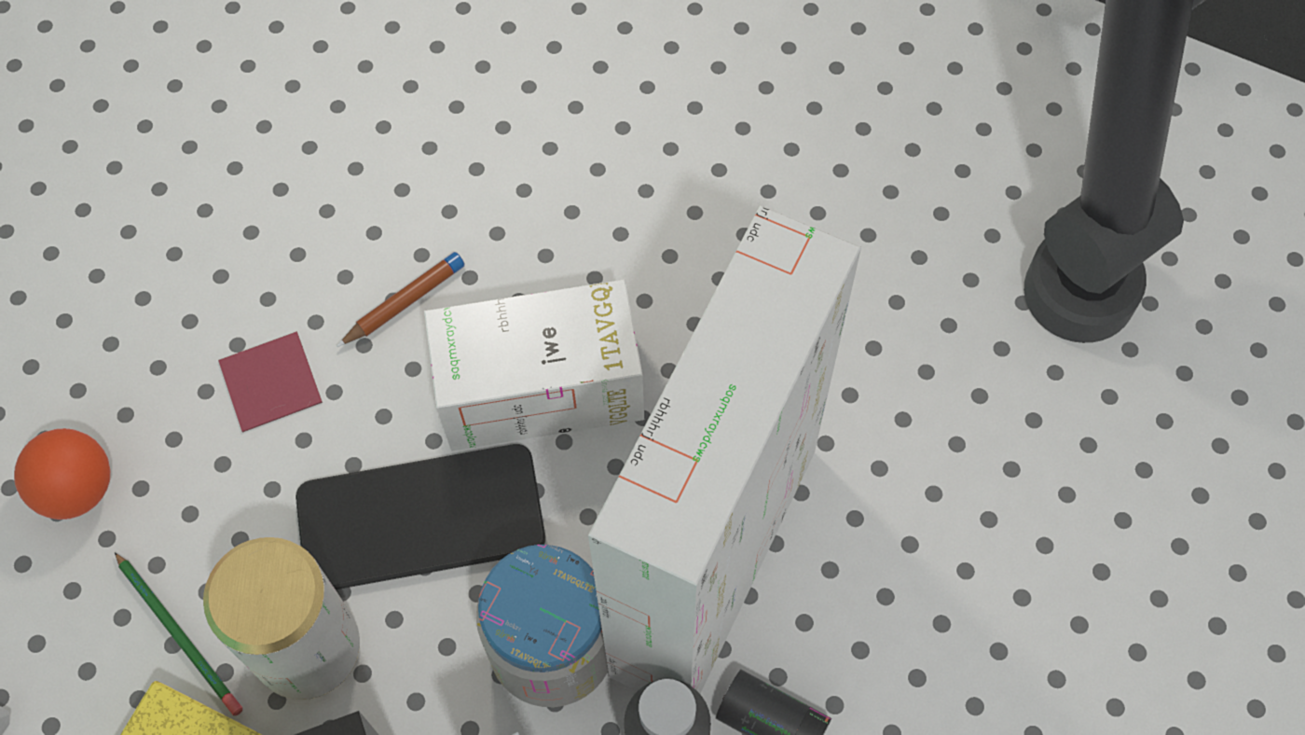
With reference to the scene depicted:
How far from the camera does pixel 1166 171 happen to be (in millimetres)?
1135

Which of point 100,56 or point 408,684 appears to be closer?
point 408,684

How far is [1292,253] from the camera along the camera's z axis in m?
1.108

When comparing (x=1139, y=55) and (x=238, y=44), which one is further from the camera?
(x=238, y=44)

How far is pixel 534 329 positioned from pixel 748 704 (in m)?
0.260

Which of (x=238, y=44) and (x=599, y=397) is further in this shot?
(x=238, y=44)

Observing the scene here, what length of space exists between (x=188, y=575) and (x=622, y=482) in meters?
0.399

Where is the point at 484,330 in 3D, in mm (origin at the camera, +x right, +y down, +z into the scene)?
(-103, -23, 1009)

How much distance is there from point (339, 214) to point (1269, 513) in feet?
2.107

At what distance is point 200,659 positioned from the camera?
3.272 ft

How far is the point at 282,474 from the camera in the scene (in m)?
1.052

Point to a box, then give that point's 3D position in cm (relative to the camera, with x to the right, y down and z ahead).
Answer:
(721, 454), at (3.1, 4.0, 75.3)

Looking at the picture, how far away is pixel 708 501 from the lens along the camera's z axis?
0.744 meters

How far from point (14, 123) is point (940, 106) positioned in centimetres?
65.4

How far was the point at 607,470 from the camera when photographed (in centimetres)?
105.1

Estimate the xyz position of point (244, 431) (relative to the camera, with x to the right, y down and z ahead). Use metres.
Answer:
(-0.264, 0.041, 1.063)

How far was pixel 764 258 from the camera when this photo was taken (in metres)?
0.793

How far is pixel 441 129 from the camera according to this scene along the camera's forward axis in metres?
1.154
